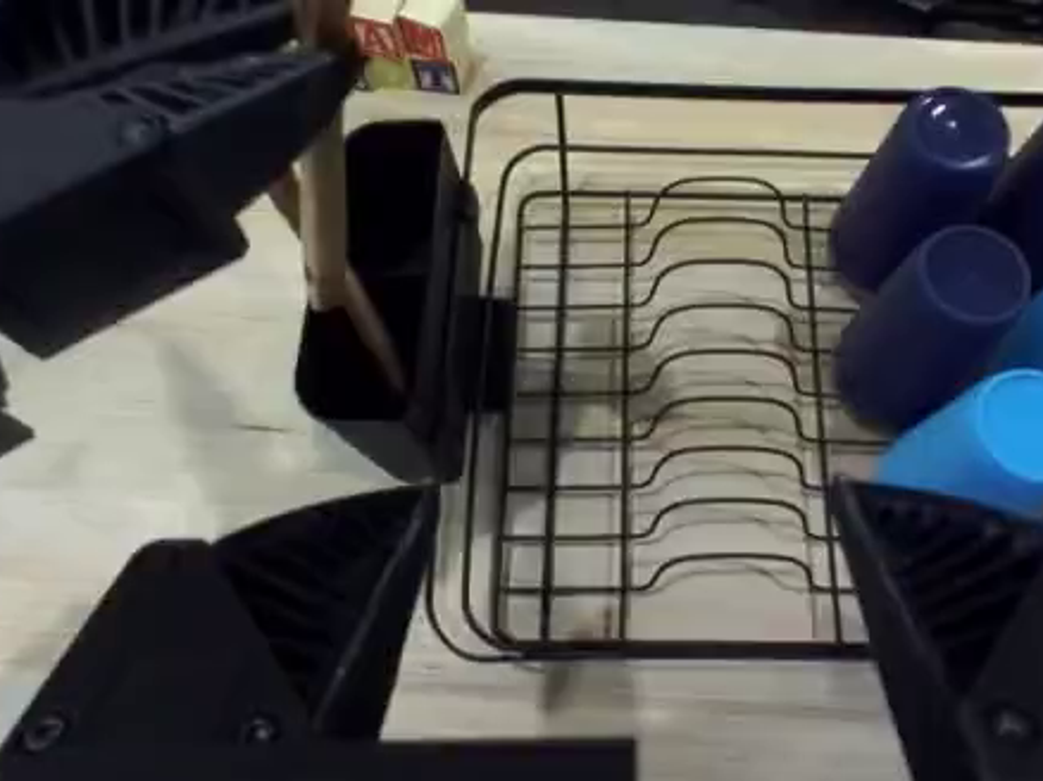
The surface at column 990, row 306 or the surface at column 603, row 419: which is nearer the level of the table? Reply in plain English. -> The one that's lower is the surface at column 603, row 419.
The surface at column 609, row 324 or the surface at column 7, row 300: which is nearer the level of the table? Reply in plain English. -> Of the surface at column 609, row 324 and the surface at column 7, row 300, the surface at column 609, row 324 is lower.
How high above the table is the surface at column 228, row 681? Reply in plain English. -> Measured up from the table, the surface at column 228, row 681 is at 14.2 inches.
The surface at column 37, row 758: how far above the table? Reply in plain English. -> Measured up from the table, the surface at column 37, row 758 is at 14.4 inches.
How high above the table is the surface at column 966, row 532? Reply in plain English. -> Relative to the table, the height of the surface at column 966, row 532 is 13.3 inches.
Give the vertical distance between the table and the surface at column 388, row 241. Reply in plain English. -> Relative to the table, the height of the surface at column 388, row 241 is 2.5 inches.
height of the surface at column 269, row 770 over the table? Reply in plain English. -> Measured up from the table, the surface at column 269, row 770 is at 14.6 inches.
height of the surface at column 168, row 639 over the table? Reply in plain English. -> Relative to the table, the height of the surface at column 168, row 639 is 14.0 inches.
